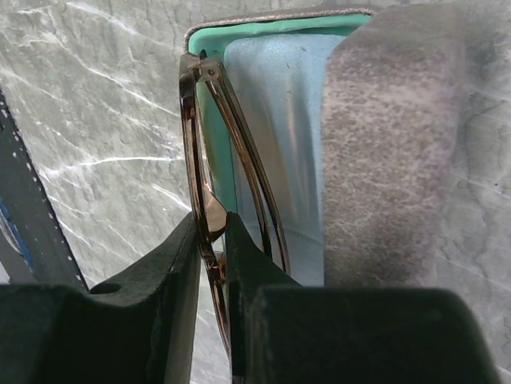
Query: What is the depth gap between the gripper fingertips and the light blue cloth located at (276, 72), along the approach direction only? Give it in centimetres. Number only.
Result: 3.6
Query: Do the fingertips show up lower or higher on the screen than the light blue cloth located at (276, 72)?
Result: lower
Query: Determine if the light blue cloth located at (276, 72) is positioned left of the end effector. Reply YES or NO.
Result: NO
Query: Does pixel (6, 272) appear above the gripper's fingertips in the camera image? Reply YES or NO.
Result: NO
